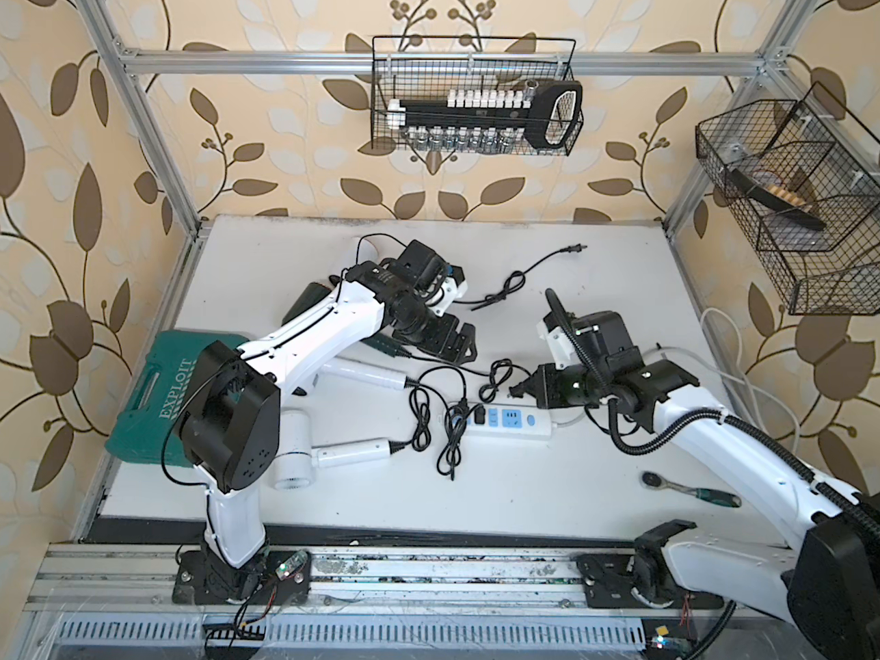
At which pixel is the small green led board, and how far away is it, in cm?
(291, 563), 75.8 cm
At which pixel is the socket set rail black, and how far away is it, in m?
(546, 112), 0.849 m
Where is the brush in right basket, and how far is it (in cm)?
(801, 212), 76.7 cm
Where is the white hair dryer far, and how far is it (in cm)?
(515, 281), 111.0 cm
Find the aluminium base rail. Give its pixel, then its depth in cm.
(69, 577), 77.1 cm
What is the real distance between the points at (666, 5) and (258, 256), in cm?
95.4
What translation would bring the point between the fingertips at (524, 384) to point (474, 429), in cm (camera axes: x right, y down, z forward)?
-8.1, 8.4, 2.8
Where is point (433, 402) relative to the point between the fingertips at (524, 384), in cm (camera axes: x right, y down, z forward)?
-14.9, 5.2, 8.6
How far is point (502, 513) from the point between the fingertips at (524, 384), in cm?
20.6
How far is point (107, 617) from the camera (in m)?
0.727
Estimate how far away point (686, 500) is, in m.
0.827
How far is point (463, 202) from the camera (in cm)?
122.0
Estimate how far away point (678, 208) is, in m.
1.194
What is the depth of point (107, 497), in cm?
84.4
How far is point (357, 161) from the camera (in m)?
1.131
